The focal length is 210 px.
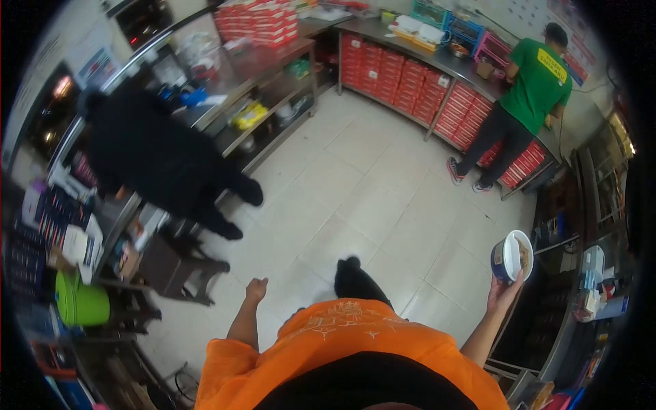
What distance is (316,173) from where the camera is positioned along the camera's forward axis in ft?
5.217

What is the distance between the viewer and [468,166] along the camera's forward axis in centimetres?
141.3

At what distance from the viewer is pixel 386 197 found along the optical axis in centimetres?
149.3

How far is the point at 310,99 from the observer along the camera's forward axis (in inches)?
62.76

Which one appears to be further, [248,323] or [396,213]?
[396,213]

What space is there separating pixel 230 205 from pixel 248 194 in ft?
0.495

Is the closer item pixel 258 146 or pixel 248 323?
pixel 248 323

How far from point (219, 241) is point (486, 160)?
83.12 inches

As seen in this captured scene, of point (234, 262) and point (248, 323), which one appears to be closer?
point (248, 323)

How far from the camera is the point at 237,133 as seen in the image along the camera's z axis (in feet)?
4.391

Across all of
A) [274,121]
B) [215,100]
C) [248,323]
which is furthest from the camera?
[274,121]

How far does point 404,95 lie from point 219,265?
188.4 centimetres

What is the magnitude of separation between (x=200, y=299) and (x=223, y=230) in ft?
1.679

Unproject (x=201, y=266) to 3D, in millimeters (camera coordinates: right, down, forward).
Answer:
(-814, 410, 1238)

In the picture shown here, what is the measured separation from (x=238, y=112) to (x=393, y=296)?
1.560 metres

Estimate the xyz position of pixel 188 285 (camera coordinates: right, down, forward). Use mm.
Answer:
(-801, 476, 1036)

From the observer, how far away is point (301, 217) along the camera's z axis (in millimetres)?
1444

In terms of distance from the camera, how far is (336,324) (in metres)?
0.255

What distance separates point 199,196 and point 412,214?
149.0cm

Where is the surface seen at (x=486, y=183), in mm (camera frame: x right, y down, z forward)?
(1408, -198, 1370)

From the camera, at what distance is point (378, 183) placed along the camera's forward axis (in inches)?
60.16

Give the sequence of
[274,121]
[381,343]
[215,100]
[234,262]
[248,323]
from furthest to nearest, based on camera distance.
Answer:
[274,121], [234,262], [215,100], [248,323], [381,343]

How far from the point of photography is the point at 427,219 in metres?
1.412
